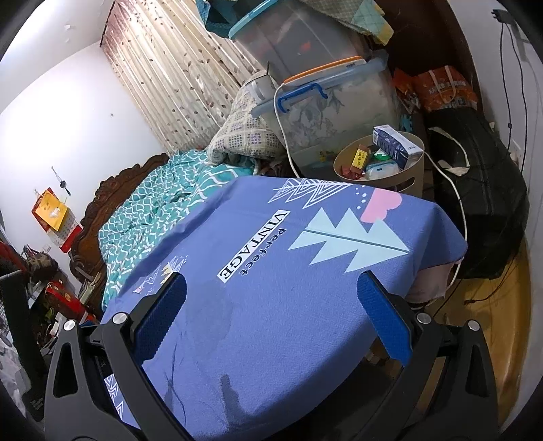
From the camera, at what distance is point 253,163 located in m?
0.887

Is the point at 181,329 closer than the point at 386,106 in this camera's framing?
Yes

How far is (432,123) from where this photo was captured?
67.2 centimetres

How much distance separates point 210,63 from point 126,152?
1.538 m

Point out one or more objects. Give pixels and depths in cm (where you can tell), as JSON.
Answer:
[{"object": "blue cloth", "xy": [272, 288], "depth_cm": 26.0}, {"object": "yellow box", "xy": [360, 156], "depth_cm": 38.8}, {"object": "white cable", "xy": [455, 190]}, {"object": "round beige bin", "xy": [412, 170], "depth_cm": 31.1}, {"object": "black bag", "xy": [475, 190]}, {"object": "blue-and-white carton", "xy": [395, 142], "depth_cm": 34.4}]

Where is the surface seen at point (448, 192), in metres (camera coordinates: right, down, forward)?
(0.521, -0.073, 0.446)

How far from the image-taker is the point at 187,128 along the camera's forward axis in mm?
1872

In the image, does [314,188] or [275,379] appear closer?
[275,379]

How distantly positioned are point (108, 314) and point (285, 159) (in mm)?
922

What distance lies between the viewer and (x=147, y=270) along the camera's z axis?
596 millimetres

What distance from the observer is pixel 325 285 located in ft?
0.719

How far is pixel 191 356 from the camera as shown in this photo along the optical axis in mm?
228

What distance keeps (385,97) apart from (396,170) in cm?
27.0

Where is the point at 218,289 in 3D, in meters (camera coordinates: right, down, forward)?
(-0.086, 0.116, 0.318)

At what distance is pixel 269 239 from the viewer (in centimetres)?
34.8

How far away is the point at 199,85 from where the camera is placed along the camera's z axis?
4.609 feet

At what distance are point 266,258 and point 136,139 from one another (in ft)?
8.516

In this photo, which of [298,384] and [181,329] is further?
[181,329]
